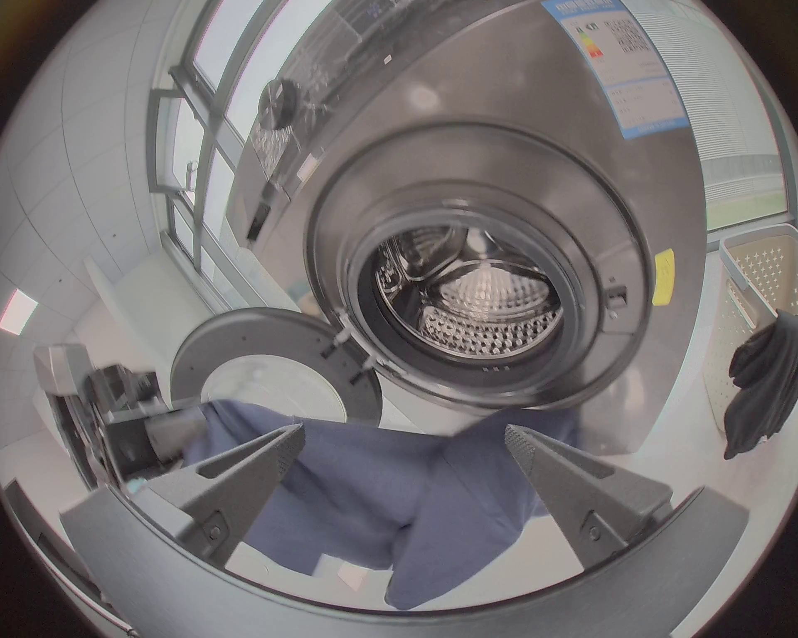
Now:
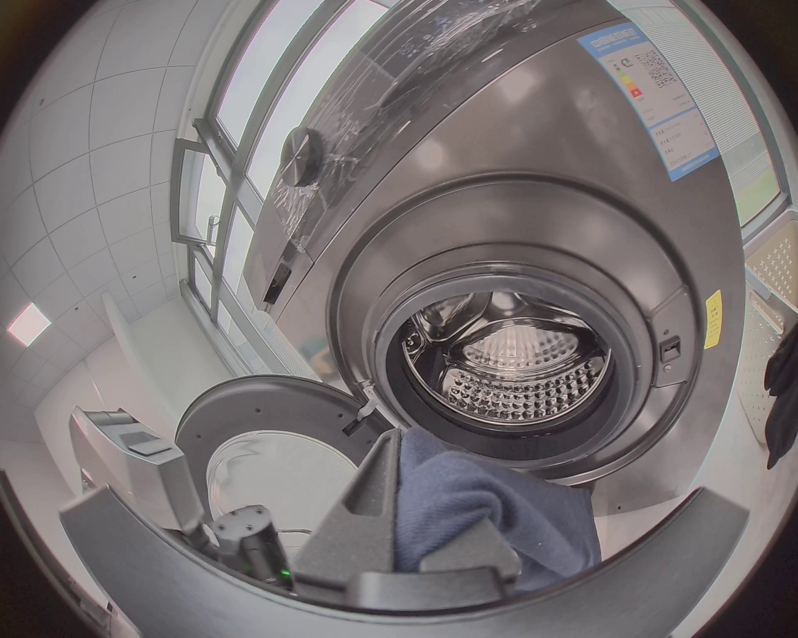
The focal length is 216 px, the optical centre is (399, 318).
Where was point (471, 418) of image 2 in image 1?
[441, 351]
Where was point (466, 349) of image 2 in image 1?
[443, 289]
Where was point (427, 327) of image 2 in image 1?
[405, 265]
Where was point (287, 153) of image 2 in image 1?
[264, 102]
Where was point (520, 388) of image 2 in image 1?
[490, 328]
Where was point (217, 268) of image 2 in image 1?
[198, 214]
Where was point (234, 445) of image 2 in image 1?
[224, 372]
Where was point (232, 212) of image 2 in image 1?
[211, 156]
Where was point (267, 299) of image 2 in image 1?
[249, 237]
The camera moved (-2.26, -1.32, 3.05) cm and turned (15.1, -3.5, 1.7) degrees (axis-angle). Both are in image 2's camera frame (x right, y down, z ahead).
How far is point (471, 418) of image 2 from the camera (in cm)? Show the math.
Match in image 1: (441, 351)
Lens distortion: too large to triangulate
Depth ≈ 37.0 cm
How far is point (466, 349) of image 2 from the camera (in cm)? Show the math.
Match in image 1: (443, 289)
Lens distortion: small
With the camera's turn undone = (443, 289) rotated by (-15.1, 3.5, -1.7) degrees = (457, 345)
Shift in x = 457 - 466 = -9 px, too small to triangulate
Depth ≈ 58.3 cm
